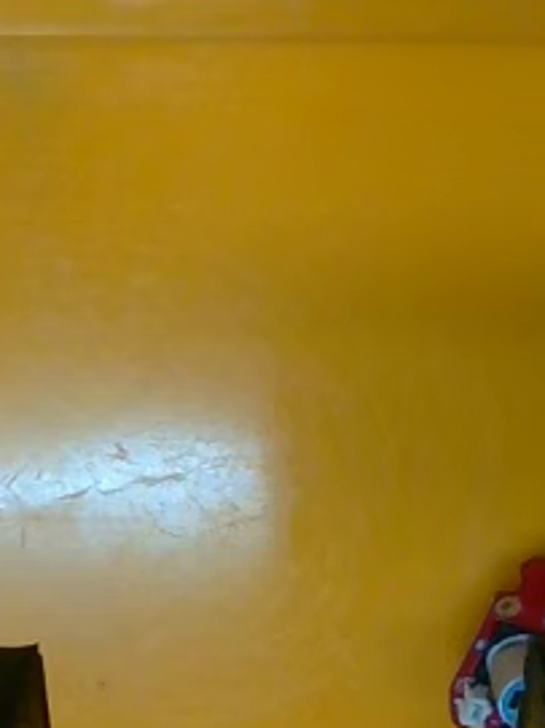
Comparing pixel (194, 178) with pixel (495, 586), the object at greater depth is pixel (495, 586).
The distance from the camera to pixel (299, 390) is 25 cm.
The distance separating pixel (299, 390) and pixel (97, 406) is roughly 5 cm.
The camera is separated from pixel (97, 406) by 25 cm.
Seen from the camera, pixel (312, 675) lies at a depth of 30 cm.
